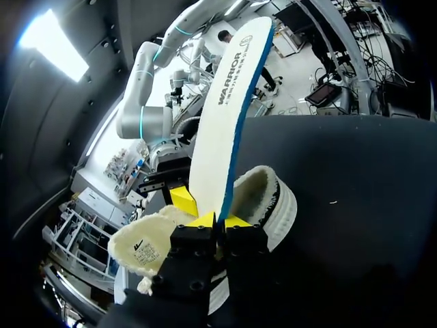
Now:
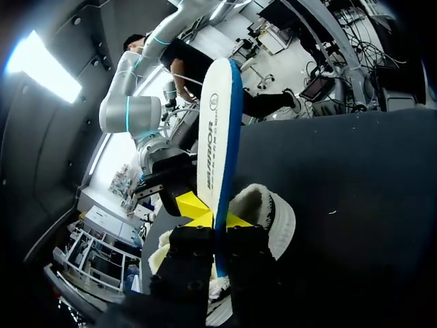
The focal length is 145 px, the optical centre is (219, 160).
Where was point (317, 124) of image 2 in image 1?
[322, 120]
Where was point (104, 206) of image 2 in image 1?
[98, 188]
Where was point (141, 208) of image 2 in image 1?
[134, 194]
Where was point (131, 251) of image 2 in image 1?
hidden
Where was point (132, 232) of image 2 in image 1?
[122, 218]
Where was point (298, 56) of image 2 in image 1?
[309, 62]
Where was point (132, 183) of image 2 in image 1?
[127, 168]
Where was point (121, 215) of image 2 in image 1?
[114, 199]
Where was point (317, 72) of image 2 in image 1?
[325, 79]
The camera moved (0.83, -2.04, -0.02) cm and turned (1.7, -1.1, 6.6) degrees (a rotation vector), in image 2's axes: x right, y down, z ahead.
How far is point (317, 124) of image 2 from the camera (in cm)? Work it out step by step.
In image 1: (322, 120)
Lens distortion: too large to triangulate
Estimated depth ≈ 17.0 cm
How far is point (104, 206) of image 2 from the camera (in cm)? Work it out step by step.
In image 1: (98, 188)
Lens distortion: too large to triangulate
Estimated depth ≈ 330.1 cm
